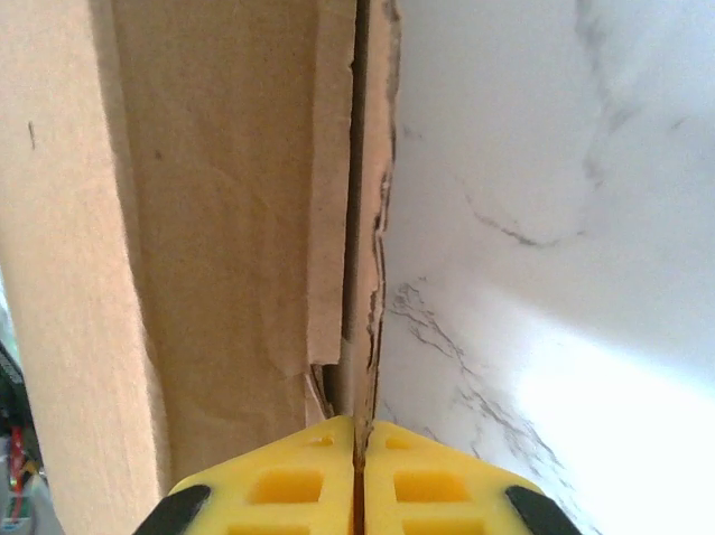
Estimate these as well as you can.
Q1. what depth is point (x=681, y=357) at
A. 0.053 m
B. 0.326 m
C. 0.097 m
D. 0.178 m
A1. C

Q2. What's the z-distance of point (x=575, y=231) from the camera?
A. 0.104 m
B. 0.844 m
C. 0.420 m
D. 0.209 m
A2. A

Q3. what is distance between point (x=269, y=171) and point (x=575, y=231)
A. 0.039 m
B. 0.072 m
A3. B

Q4. Can you tell how far point (x=426, y=466) is from the camera?
A. 0.248 m
B. 0.070 m
C. 0.132 m
D. 0.467 m
A4. B

